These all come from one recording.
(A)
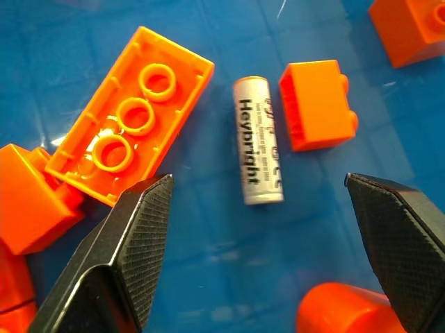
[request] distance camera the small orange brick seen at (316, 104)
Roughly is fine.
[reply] I'd estimate 103mm.
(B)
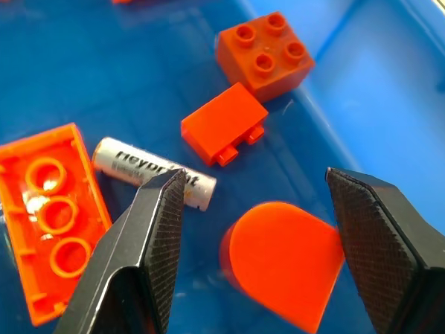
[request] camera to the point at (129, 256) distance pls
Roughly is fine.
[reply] Approximately 60mm.
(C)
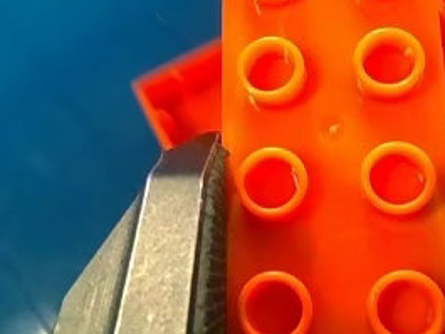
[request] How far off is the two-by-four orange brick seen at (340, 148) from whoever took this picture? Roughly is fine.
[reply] Maybe 86mm.
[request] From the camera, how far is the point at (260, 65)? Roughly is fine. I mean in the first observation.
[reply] Close to 129mm.
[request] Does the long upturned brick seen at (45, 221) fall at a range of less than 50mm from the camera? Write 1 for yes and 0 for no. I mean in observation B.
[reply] 0
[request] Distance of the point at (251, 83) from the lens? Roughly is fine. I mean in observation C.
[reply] Maybe 91mm.
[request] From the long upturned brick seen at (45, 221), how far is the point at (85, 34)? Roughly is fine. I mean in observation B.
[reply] Roughly 86mm in a straight line.
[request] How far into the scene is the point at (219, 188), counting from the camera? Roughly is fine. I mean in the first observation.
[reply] The point at (219, 188) sits about 116mm away.
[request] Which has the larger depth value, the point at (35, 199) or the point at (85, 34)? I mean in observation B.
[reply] Probably the point at (85, 34).
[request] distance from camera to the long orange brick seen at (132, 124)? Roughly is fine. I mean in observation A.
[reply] I'd say 103mm.
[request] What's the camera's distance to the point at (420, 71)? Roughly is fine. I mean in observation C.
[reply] Around 84mm.
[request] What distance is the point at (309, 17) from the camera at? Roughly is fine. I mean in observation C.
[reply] Roughly 91mm from the viewpoint.
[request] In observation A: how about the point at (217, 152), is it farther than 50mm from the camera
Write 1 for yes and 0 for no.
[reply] 1
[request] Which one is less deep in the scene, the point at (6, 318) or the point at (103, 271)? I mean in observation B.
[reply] The point at (103, 271), by the look of it.
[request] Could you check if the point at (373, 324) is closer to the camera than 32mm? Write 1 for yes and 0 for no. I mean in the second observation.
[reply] 0
